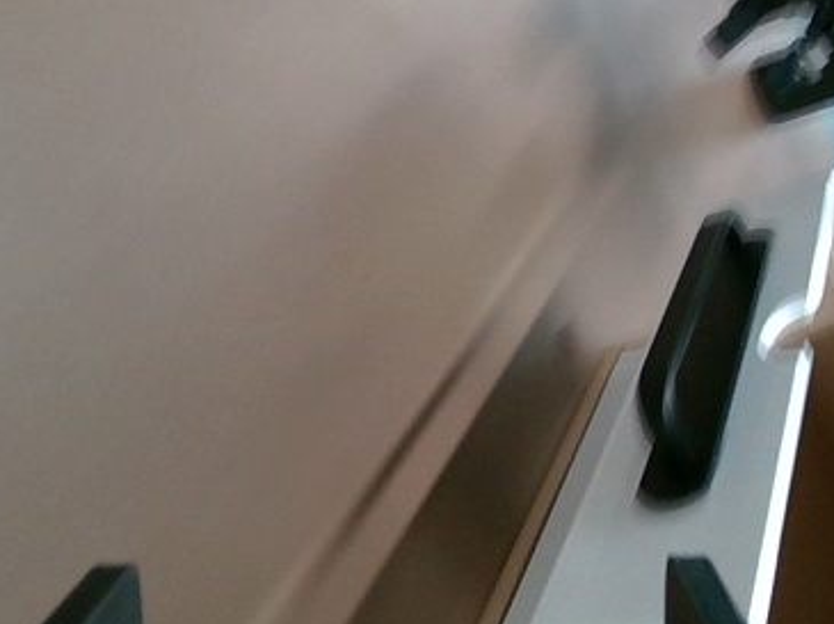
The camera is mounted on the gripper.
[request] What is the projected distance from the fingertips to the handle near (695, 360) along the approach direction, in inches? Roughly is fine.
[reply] 8 in.
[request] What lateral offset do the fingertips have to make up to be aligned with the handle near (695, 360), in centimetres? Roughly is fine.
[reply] 10 cm right.
